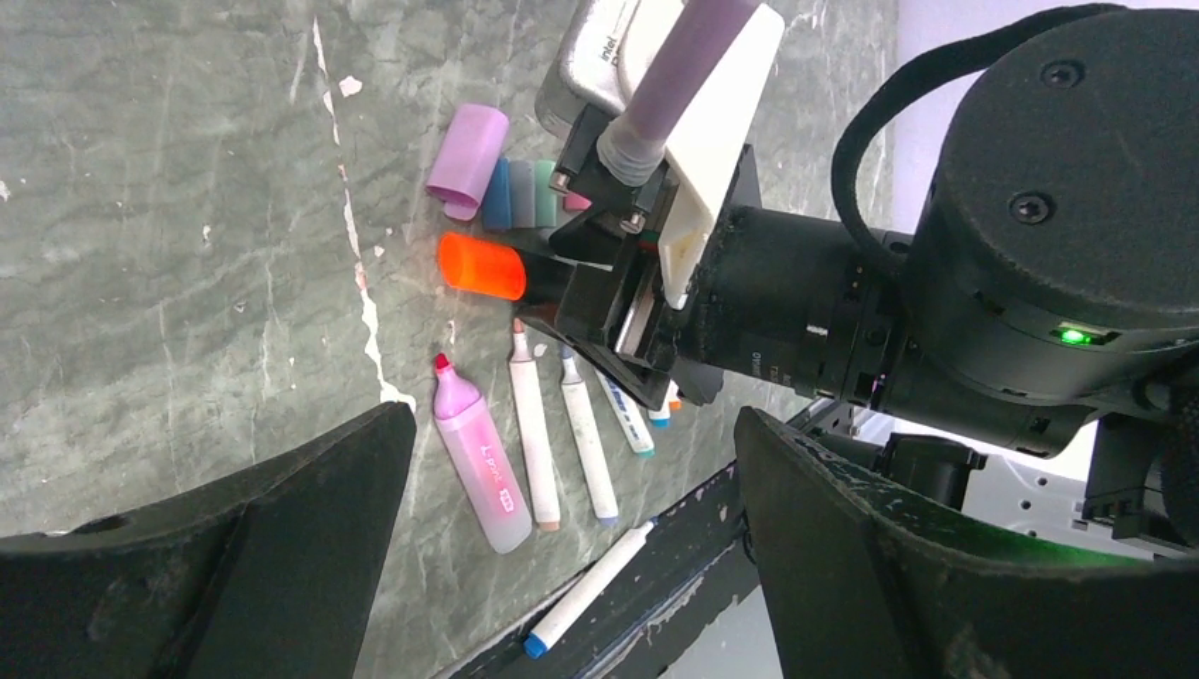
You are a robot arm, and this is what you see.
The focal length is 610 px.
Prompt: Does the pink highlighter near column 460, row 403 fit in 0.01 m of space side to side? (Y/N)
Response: N

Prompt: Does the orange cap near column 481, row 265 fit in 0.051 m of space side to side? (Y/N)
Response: Y

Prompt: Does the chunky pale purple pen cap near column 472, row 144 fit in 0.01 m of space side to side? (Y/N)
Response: N

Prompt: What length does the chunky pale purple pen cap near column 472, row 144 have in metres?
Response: 0.046

